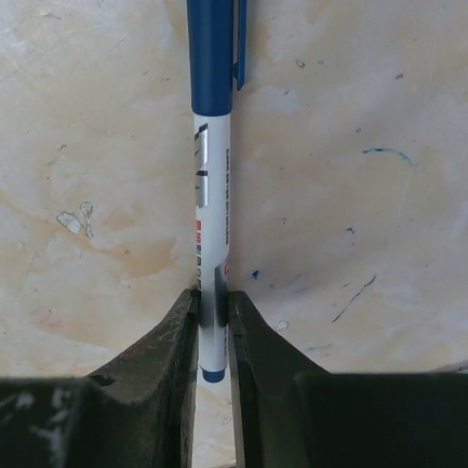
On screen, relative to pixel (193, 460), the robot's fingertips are higher.
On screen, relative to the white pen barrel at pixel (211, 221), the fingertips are lower.
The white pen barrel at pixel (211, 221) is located 3 cm from the end effector's fingertips.
